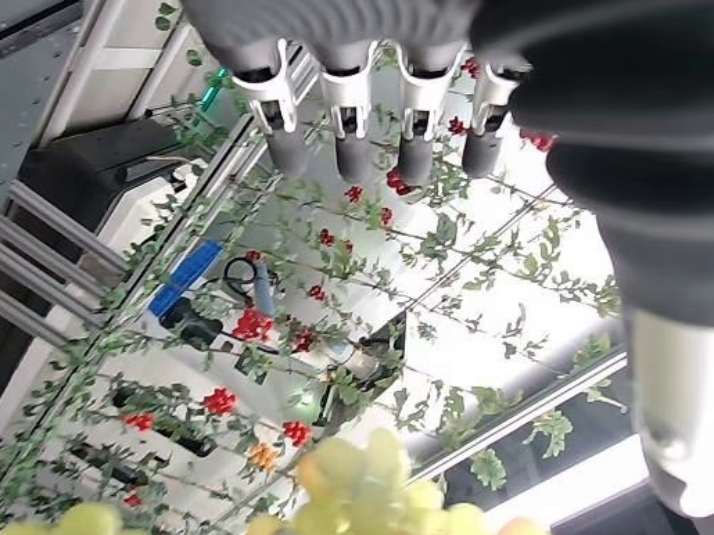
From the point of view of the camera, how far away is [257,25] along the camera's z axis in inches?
3.14

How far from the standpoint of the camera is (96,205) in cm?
146.7

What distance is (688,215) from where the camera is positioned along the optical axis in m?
0.059

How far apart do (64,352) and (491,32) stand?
130.8cm

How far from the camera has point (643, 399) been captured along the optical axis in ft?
0.349

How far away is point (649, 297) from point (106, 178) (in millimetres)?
1630

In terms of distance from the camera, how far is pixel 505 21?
0.209ft

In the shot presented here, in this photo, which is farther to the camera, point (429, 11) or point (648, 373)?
point (648, 373)

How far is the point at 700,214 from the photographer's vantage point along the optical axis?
0.058 metres

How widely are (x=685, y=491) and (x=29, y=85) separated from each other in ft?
2.440

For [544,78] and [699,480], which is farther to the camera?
[699,480]

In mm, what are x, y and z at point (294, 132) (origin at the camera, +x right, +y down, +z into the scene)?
(-20, -44, 153)

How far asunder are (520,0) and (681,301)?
0.206 feet

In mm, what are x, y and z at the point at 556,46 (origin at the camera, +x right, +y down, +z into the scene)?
(28, -31, 63)

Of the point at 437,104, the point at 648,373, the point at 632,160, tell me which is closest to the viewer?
the point at 632,160

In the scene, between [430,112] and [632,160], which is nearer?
[632,160]

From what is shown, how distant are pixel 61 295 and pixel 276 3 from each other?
1395 mm

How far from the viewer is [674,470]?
0.368 ft

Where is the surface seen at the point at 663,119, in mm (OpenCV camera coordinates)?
(39, -19, 55)

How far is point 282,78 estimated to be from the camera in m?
0.121

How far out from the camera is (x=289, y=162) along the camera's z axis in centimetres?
16.7

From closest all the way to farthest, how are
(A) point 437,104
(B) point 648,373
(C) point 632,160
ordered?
(C) point 632,160, (B) point 648,373, (A) point 437,104
